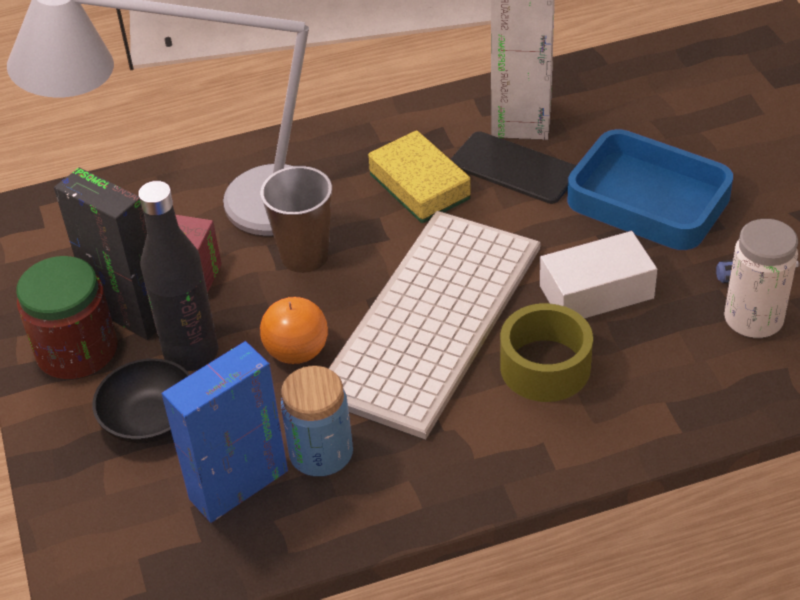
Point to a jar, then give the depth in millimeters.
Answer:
[66,317], 1476 millimeters

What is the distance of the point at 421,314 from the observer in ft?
5.127

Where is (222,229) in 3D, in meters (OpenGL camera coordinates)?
(-0.208, 0.083, -1.693)

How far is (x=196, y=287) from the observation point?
146.9 centimetres

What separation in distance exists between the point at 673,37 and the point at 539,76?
0.291 m

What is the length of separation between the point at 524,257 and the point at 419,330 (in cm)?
15.9

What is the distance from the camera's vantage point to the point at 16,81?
1.526 metres

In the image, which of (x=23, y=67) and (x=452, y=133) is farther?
(x=452, y=133)

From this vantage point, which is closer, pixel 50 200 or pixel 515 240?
pixel 515 240

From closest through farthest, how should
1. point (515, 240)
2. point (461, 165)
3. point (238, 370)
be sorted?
point (238, 370) → point (515, 240) → point (461, 165)

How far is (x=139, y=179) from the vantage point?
69.36 inches

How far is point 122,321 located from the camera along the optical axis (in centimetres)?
158.4

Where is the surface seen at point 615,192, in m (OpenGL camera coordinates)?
(0.253, 0.126, -1.700)

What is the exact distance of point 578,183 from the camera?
1.696 meters

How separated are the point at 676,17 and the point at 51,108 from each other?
4.647 feet

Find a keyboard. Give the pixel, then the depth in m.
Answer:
[431,322], 1.552 m

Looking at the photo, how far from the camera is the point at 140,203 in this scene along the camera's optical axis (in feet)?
4.817

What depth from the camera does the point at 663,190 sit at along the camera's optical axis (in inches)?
66.88

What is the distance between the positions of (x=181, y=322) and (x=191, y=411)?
21.5 centimetres
